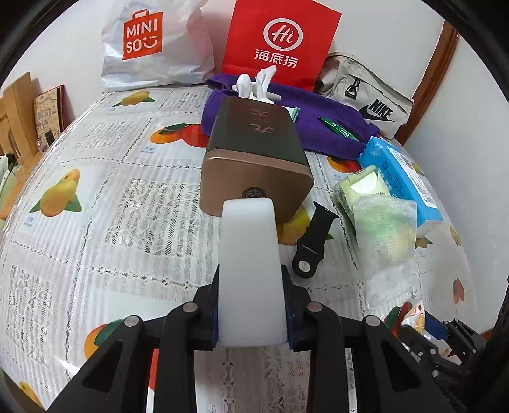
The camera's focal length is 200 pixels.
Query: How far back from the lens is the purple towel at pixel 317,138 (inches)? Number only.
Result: 9.4
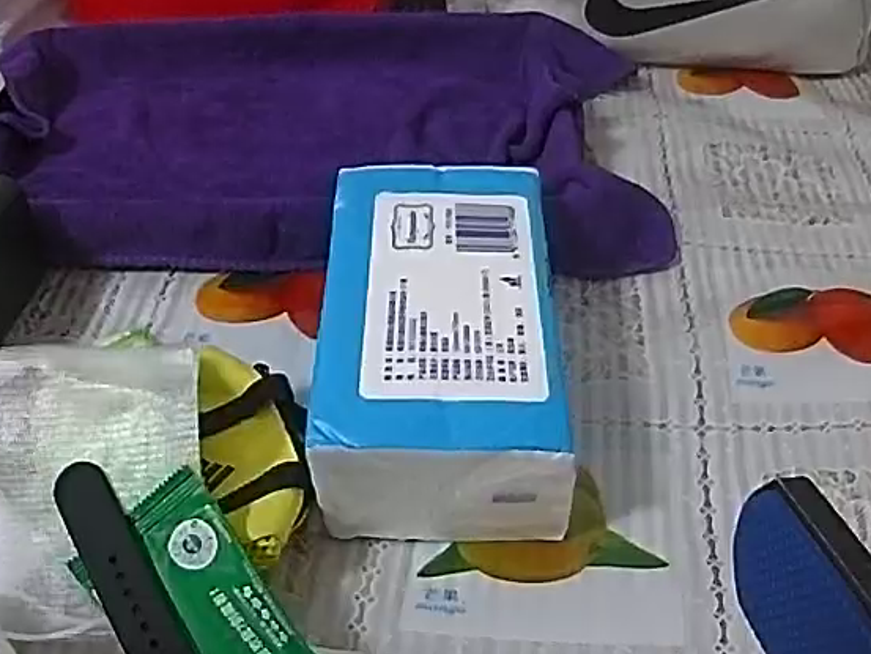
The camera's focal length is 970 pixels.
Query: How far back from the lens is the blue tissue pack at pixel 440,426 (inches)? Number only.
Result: 12.1
